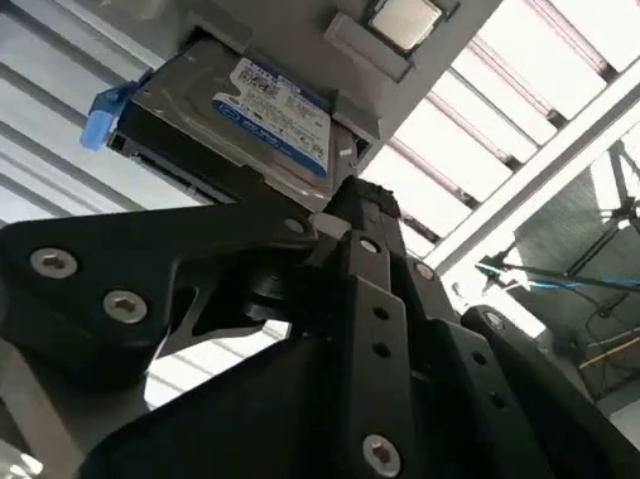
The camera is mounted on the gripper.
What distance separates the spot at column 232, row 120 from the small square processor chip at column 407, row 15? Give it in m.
About 0.136 metres.
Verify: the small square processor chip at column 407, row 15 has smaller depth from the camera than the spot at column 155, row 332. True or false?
False.
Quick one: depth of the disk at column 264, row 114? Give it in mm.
About 238 millimetres.
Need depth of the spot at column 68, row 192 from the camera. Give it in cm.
About 38.0 centimetres.
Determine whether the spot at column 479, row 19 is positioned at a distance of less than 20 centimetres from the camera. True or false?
False.
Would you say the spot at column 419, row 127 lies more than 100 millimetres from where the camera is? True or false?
True.
